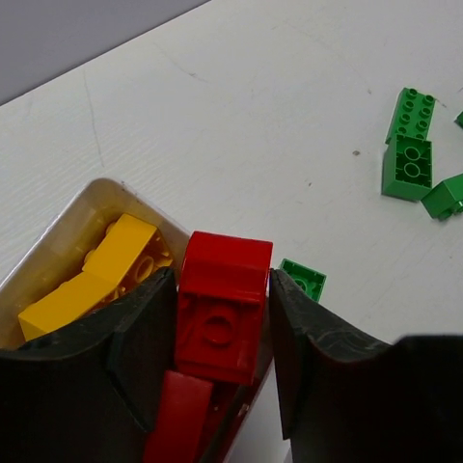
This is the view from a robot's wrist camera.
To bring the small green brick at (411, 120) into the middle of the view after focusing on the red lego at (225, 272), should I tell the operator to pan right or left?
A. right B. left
A
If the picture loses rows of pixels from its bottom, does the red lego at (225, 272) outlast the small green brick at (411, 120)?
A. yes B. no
B
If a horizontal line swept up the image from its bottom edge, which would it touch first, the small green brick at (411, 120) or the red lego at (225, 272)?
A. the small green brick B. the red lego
B
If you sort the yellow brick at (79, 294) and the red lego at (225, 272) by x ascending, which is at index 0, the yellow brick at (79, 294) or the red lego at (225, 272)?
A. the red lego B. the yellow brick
B
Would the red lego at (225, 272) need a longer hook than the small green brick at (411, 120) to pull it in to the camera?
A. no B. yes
A
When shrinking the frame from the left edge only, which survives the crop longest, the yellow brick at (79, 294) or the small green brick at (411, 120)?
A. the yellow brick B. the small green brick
B
